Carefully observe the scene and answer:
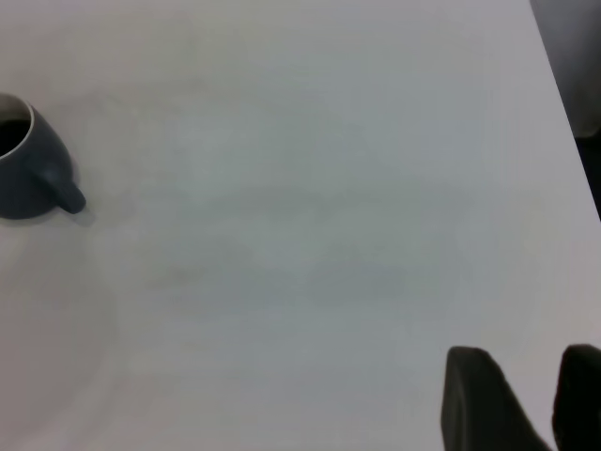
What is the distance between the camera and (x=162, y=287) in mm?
521

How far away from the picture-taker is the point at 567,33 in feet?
3.767

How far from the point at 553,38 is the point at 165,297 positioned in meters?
1.009

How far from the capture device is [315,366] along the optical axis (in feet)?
1.609

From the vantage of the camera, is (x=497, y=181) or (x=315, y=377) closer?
(x=315, y=377)

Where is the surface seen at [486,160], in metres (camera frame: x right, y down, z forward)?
(0.202, -0.074, 0.608)

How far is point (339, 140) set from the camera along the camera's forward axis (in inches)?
24.15

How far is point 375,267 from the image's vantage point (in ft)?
1.771

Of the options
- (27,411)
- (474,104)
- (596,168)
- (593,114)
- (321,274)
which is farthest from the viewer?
(593,114)

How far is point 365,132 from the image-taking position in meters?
0.620

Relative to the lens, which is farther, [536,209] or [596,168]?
[596,168]

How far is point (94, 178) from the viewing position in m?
0.577

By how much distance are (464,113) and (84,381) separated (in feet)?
1.552

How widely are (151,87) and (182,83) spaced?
0.034 meters

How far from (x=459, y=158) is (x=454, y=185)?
0.119 feet

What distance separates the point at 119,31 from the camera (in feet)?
2.235

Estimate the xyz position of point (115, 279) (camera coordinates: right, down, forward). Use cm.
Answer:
(-16.4, 4.5, 52.3)

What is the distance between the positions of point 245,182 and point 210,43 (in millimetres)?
203

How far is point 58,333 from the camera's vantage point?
1.630 feet

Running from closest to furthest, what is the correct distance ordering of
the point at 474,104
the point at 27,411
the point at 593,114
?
the point at 27,411 < the point at 474,104 < the point at 593,114

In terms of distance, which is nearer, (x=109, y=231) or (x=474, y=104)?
(x=109, y=231)

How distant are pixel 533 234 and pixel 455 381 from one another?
499 millimetres

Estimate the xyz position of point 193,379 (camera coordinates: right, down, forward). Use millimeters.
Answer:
(-85, 125, 481)
